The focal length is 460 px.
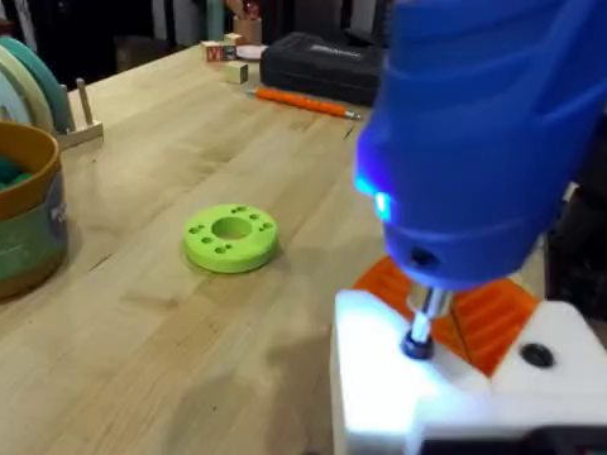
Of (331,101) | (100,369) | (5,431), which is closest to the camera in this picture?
(5,431)

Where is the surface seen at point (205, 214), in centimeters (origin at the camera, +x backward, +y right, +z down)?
(-45.0, -9.5, -1.3)

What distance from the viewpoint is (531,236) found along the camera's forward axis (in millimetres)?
119

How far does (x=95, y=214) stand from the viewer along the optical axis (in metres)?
0.47

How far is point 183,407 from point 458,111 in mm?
275

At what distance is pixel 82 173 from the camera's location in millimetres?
531

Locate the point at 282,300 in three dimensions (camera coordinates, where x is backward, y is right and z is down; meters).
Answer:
(-0.391, -0.017, 0.062)

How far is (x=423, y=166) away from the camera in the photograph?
4.15 inches

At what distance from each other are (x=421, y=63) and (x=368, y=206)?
0.43 meters

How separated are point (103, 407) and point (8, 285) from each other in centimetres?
13.2

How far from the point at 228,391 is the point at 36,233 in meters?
0.19

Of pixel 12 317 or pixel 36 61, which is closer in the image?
pixel 12 317

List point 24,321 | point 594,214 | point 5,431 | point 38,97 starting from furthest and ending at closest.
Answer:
1. point 38,97
2. point 594,214
3. point 24,321
4. point 5,431

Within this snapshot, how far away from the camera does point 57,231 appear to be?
37.8 cm

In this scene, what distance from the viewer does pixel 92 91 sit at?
72.7 cm

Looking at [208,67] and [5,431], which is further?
[208,67]

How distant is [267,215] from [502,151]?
366 millimetres

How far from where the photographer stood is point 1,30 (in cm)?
137.8

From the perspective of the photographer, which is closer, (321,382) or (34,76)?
(321,382)

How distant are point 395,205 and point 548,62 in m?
0.05

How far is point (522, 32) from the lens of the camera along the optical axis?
88 mm

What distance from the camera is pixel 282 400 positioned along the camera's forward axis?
31.3 centimetres

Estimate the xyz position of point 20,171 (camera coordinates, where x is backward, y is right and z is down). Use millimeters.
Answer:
(-411, -247, -49)
